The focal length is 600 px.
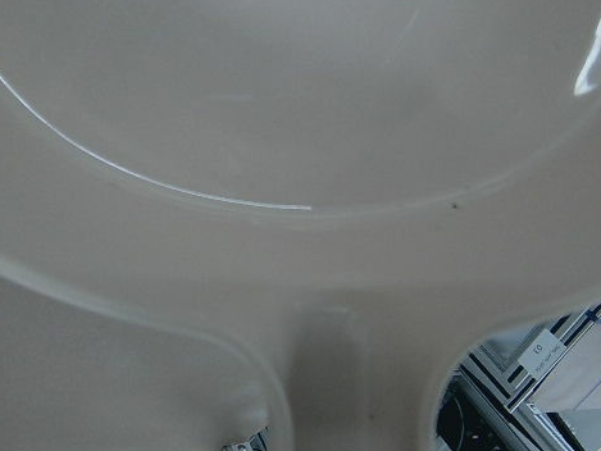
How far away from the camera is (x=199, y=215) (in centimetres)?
14.7

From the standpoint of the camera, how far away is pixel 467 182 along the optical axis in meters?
0.16

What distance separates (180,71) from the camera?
0.15 m

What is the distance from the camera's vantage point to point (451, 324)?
0.12 m

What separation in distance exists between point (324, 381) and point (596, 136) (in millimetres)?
98

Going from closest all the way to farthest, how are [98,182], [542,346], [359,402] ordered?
[359,402]
[98,182]
[542,346]

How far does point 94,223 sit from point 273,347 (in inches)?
2.00

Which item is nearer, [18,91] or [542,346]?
[18,91]

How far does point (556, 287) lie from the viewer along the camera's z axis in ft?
0.39

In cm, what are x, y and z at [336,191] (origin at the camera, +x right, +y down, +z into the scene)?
(0.9, -0.9, 15.6)

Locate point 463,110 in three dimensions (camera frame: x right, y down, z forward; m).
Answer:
(0.043, -0.030, 0.161)

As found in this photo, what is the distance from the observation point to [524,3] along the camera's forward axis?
160 mm

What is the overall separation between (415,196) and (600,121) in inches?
1.98

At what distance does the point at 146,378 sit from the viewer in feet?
1.64

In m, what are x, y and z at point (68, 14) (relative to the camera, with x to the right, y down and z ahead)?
(-0.056, -0.050, 0.145)

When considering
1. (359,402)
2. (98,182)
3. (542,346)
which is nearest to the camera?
(359,402)

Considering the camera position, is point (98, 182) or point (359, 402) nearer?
point (359, 402)

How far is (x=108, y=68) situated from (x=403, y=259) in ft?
0.28

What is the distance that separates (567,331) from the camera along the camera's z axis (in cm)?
84.7

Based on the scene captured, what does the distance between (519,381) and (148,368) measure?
1.977 feet

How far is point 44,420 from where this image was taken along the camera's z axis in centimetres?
47.5

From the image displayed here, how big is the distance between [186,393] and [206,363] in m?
0.04

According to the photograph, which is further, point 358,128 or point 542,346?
point 542,346
